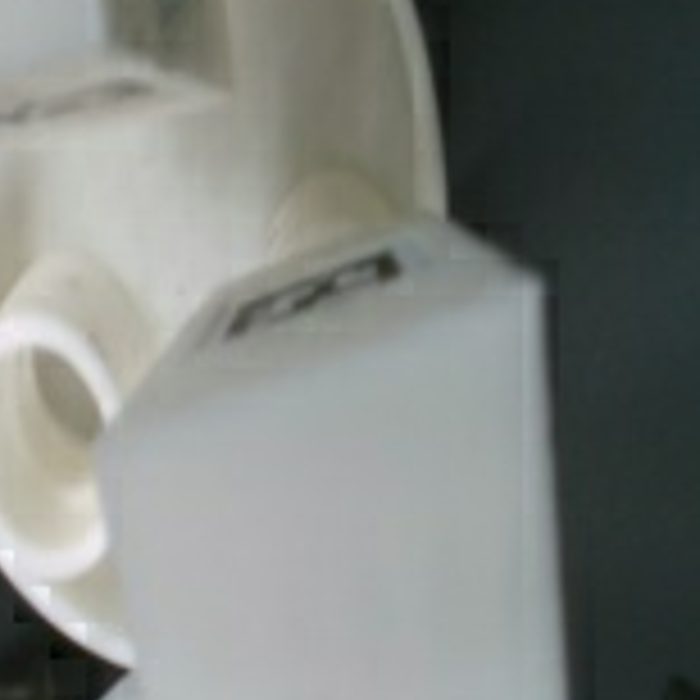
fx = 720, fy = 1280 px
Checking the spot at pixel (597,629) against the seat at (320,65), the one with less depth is the seat at (320,65).
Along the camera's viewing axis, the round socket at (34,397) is 15.3 centimeters out.
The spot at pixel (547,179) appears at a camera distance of 15.6 centimeters.
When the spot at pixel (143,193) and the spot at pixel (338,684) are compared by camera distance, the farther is the spot at pixel (143,193).
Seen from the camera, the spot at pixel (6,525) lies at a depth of 13.7 centimeters.
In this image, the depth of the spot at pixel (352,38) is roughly 13.7 centimeters.
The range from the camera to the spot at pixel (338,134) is 14.3 centimeters.
